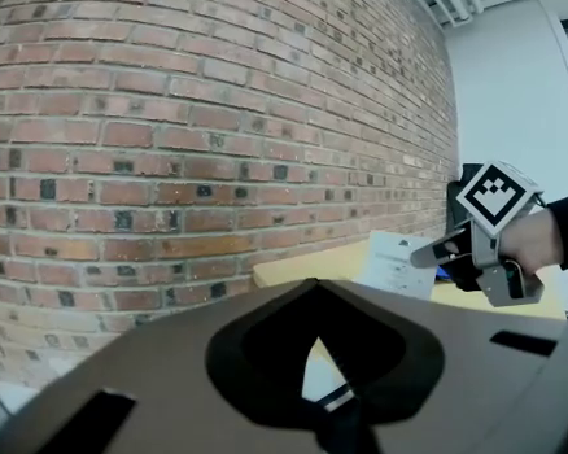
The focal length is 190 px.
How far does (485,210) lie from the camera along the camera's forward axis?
14.3 centimetres

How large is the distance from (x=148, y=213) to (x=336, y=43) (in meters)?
0.78

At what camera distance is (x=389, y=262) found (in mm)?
306

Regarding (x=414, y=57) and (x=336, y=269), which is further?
(x=414, y=57)

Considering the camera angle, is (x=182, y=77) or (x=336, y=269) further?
(x=336, y=269)

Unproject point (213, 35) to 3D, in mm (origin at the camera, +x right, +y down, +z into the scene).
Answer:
(-196, -449, 332)

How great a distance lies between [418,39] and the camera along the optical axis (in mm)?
713

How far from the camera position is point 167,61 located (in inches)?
12.33

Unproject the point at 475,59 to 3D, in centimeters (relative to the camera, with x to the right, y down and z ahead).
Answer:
(169.7, -144.6, 82.1)

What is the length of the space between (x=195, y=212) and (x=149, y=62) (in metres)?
0.35

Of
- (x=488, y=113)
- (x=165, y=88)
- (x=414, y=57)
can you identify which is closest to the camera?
(x=165, y=88)

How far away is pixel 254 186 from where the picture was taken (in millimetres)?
482

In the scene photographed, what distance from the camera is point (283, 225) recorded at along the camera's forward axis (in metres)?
0.54

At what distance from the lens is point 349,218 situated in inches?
25.95

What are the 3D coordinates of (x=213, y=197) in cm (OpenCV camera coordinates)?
(-16.3, -6.3, 44.2)

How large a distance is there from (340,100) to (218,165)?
0.45 m

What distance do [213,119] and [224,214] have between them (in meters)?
0.22

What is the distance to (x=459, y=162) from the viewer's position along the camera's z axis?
1240mm

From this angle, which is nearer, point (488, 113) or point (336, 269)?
point (336, 269)

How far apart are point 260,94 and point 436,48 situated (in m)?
1.70

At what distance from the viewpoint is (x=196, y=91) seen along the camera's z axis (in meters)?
0.36

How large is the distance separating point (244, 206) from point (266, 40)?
0.46 meters

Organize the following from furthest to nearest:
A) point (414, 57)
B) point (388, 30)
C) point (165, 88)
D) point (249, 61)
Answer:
1. point (414, 57)
2. point (388, 30)
3. point (249, 61)
4. point (165, 88)
